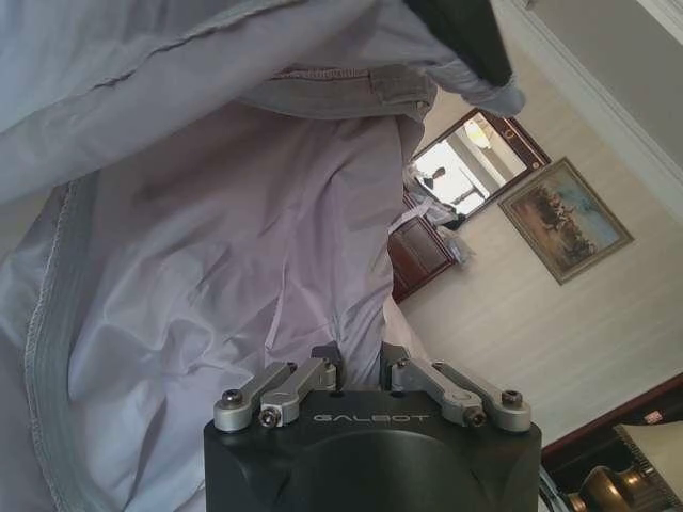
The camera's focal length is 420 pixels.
The spot at column 538, row 393 appears at a camera distance of 11.0 ft.
The distance between the lens and the spot at column 565, row 243 is 10.8 ft.
Looking through the camera, the spot at column 509, row 189 is about 11.1 ft away.
Measured from the camera, the spot at column 614, row 317 is 10.4 ft away.
